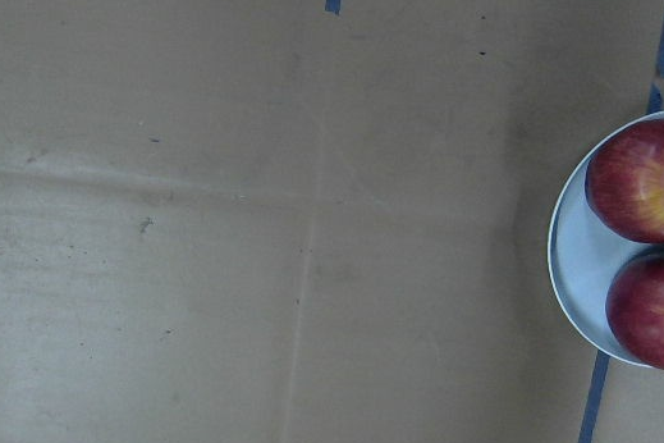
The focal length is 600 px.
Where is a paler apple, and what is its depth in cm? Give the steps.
Location: (633, 173)
Opposite edges: (633, 124), (633, 240)
Span in the image = 240 - 124 = 116 px
Physical span ≈ 7.2 cm
Depth = focal length · physical span / span in the image = 600 · 7.2 / 116 = 37.2 cm
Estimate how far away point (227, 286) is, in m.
0.440
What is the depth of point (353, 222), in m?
0.433
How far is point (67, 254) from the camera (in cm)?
43.8
